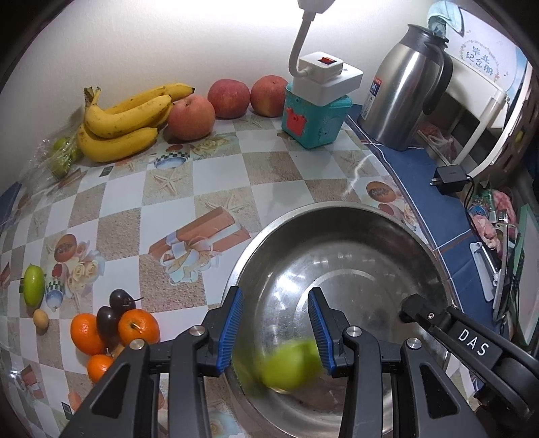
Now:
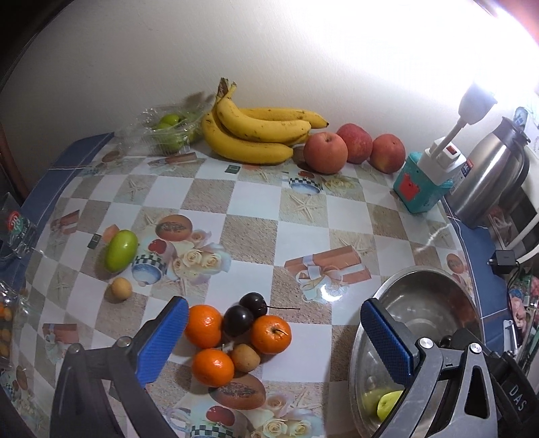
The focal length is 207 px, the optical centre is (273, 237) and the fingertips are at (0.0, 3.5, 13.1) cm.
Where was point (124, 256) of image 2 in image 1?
[35, 290]
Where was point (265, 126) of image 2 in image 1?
[123, 118]
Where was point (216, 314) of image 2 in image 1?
[91, 319]
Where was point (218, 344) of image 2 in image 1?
[101, 348]
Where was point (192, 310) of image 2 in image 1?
[72, 322]
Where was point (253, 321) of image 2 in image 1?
[119, 319]
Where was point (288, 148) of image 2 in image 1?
[152, 129]
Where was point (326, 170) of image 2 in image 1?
[192, 135]
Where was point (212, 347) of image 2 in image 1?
[98, 352]
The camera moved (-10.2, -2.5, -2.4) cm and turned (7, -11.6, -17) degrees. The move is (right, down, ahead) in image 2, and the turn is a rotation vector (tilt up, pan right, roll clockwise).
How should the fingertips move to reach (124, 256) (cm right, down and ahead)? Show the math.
Same point in image 1: (35, 290)
Lens distortion: too large to triangulate
Depth ≈ 18.7 cm
Right of the camera ≈ -16.6 cm
Down from the camera ≈ 2.2 cm
Offset = (right, down, depth) - fingertips = (-16.6, 2.2, 18.7) - (0.0, 3.5, 13.1) = (-16.6, -1.3, 5.6) cm
If I closed now, would that point be between the fingertips? no
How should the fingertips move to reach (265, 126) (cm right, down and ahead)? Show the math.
Same point in image 1: (123, 118)
Lens distortion: too large to triangulate
Depth ≈ 28.4 cm
Right of the camera ≈ -1.2 cm
Down from the camera ≈ -16.9 cm
Offset = (right, down, depth) - fingertips = (-1.2, -16.9, 28.4) - (0.0, 3.5, 13.1) = (-1.2, -20.4, 15.3) cm
If I closed now, would that point be between the fingertips? no
